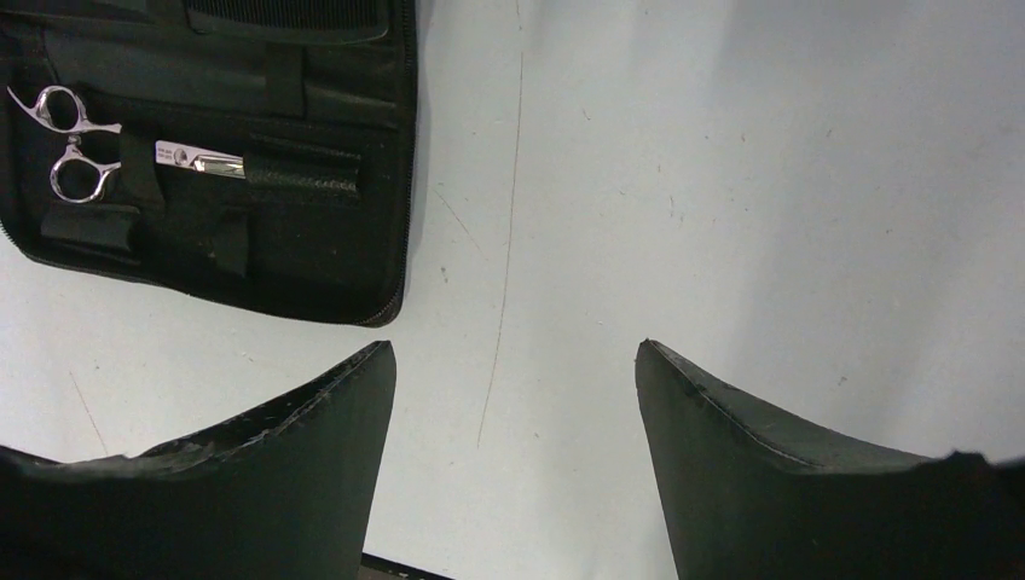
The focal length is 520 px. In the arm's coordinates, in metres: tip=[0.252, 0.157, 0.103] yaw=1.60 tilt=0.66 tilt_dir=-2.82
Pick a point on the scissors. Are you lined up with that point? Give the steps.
Scissors: at (190, 157)
Spot straight below the gripper: (560, 280)
Error right in the image ≈ -0.172 m
Error up in the image ≈ 0.053 m
Image right, in the arm's axes = (cos(yaw), sin(yaw)) = (cos(1.60), sin(1.60)) = (-0.029, 1.000)
Image up, in the arm's axes = (-sin(yaw), cos(yaw)) = (-1.000, -0.029)
Move = error right × image right + error up × image up = -0.172 × (-0.029, 1.000) + 0.053 × (-1.000, -0.029) = (-0.048, -0.174) m
Target = tip + move = (0.252, 0.157) + (-0.048, -0.174) = (0.204, -0.017) m
Distance to move = √((-0.048)² + (-0.174)²) = 0.180 m
Lined up (within 0.02 m)? 0.180 ≥ 0.02, so no
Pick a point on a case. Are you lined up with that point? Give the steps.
Case: at (268, 81)
Spot straight below the gripper: (560, 280)
Error right in the image ≈ -0.126 m
Error up in the image ≈ 0.086 m
Image right, in the arm's axes = (cos(yaw), sin(yaw)) = (cos(1.60), sin(1.60)) = (-0.029, 1.000)
Image up, in the arm's axes = (-sin(yaw), cos(yaw)) = (-1.000, -0.029)
Move = error right × image right + error up × image up = -0.126 × (-0.029, 1.000) + 0.086 × (-1.000, -0.029) = (-0.082, -0.128) m
Target = tip + move = (0.252, 0.157) + (-0.082, -0.128) = (0.170, 0.029) m
Distance to move = √((-0.082)² + (-0.128)²) = 0.152 m
Lined up (within 0.02 m)? 0.152 ≥ 0.02, so no
